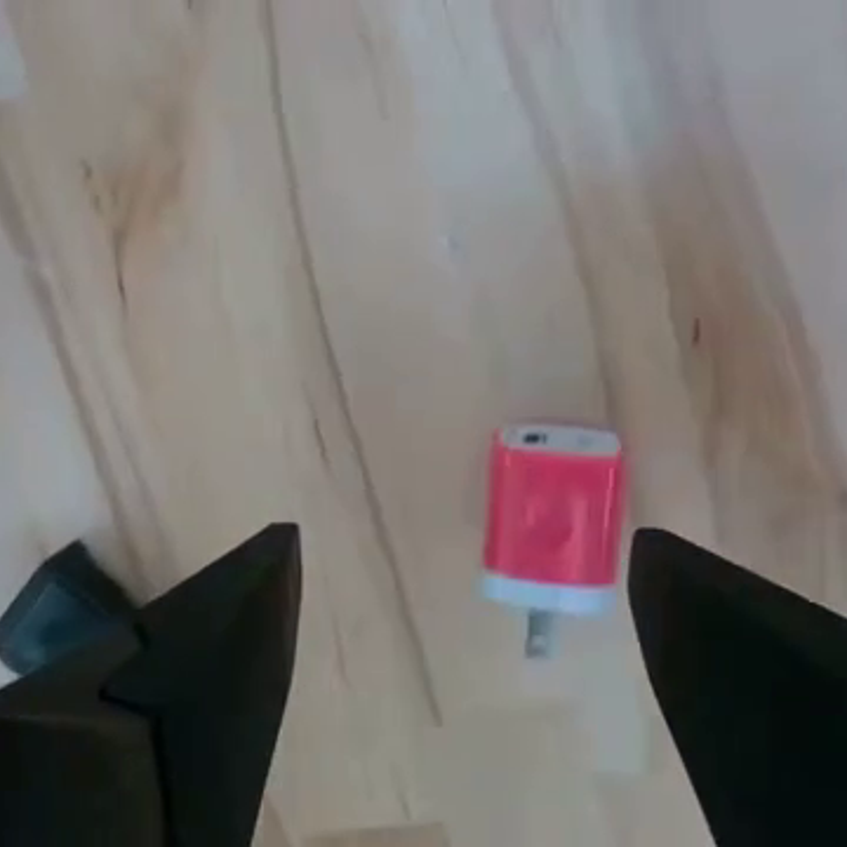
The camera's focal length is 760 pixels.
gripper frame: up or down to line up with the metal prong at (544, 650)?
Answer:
down
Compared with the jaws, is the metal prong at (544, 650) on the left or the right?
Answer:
right
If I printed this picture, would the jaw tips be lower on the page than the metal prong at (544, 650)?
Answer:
no
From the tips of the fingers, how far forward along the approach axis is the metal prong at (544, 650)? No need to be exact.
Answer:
6 cm
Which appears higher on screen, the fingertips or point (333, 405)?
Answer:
point (333, 405)
